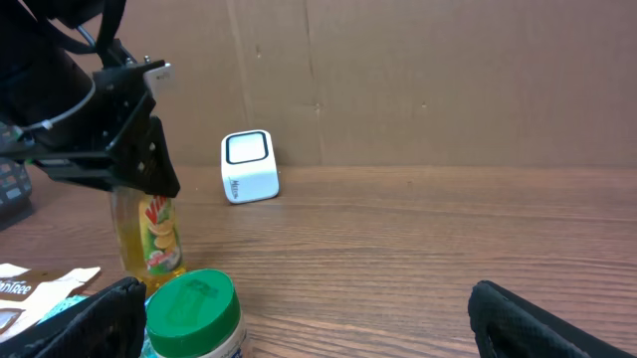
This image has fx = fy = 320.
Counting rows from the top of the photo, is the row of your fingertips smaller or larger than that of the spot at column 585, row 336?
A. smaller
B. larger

A. smaller

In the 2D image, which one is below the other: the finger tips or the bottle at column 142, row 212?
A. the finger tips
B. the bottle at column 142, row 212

A. the finger tips

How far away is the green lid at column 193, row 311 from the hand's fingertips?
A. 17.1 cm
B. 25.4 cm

A. 17.1 cm

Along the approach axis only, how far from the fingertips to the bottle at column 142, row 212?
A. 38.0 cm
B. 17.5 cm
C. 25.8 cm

B. 17.5 cm

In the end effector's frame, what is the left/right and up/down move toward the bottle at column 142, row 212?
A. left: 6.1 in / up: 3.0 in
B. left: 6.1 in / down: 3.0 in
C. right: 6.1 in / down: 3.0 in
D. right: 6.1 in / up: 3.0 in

B. left: 6.1 in / down: 3.0 in

